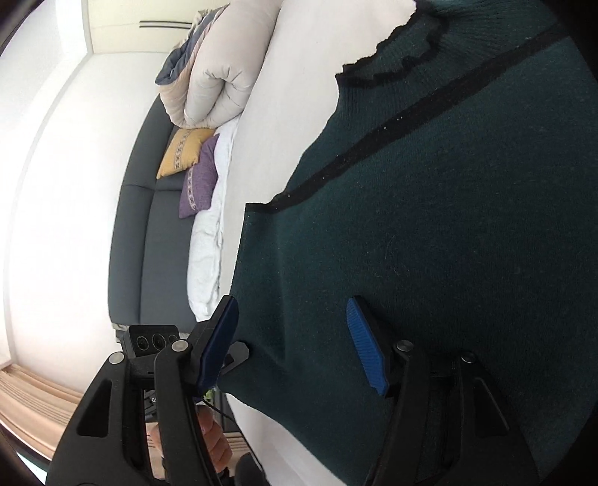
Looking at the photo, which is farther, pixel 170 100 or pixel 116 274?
pixel 116 274

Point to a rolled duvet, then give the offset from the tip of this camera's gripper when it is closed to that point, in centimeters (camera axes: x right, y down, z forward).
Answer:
(217, 71), offset (-28.7, -68.0, 52.3)

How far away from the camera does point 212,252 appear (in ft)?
3.204

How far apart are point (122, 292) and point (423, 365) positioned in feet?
5.681

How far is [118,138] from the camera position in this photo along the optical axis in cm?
156.6

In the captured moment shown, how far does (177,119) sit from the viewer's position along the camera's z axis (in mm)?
1104

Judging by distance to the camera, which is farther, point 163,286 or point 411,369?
point 163,286

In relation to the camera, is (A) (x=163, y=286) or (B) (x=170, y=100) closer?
(B) (x=170, y=100)

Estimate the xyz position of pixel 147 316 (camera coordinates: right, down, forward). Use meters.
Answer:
(-0.981, 0.485, 1.278)

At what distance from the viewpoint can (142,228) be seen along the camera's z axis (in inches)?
54.35

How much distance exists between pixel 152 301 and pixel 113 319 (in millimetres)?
362

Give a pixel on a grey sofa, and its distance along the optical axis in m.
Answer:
(150, 224), 1.396 m

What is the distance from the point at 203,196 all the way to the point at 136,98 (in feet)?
5.890

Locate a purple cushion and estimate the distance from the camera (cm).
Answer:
[198, 180], 111.6 cm

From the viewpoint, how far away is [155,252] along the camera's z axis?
4.509 ft

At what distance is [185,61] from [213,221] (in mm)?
781

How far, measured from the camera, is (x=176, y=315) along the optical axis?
1.306 meters

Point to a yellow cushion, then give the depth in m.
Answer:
(183, 150), 1.190 m

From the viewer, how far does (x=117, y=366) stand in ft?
0.180

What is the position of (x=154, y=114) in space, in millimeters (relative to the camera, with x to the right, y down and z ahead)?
(-1183, -1094, 1472)

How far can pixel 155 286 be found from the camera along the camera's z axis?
52.40 inches
